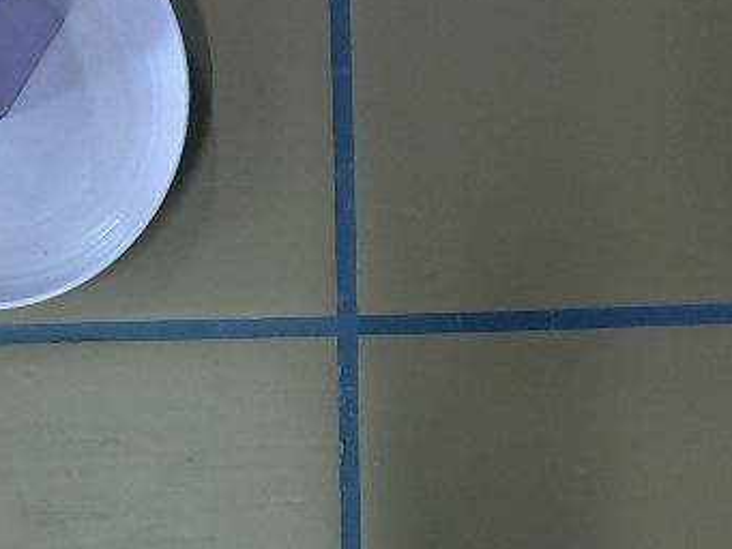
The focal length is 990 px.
Euclidean distance point (142, 65) to point (69, 530) (inches) = 9
d(point (664, 54), point (243, 69)) (inches) = 8
point (192, 26) distance from lens (inches) = 19
Euclidean distance point (192, 26) to point (106, 374) (inches) = 7
sensor-to-point (582, 48) distance (inches) = 19
point (664, 54) distance from lens (inches) = 19
